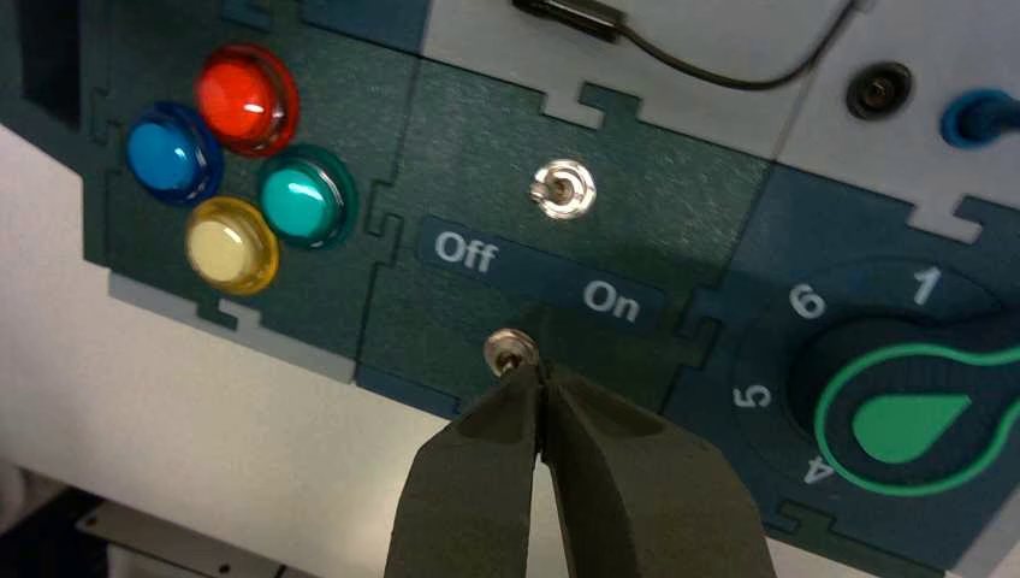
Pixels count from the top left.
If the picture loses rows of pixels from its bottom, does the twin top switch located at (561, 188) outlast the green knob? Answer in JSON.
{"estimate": "yes"}
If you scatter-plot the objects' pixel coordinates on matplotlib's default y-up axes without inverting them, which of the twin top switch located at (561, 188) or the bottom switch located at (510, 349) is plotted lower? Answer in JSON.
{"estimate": "the twin top switch"}
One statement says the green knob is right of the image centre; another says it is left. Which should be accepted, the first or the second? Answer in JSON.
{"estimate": "the first"}
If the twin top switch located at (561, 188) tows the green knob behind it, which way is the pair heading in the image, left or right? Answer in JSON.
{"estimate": "left"}
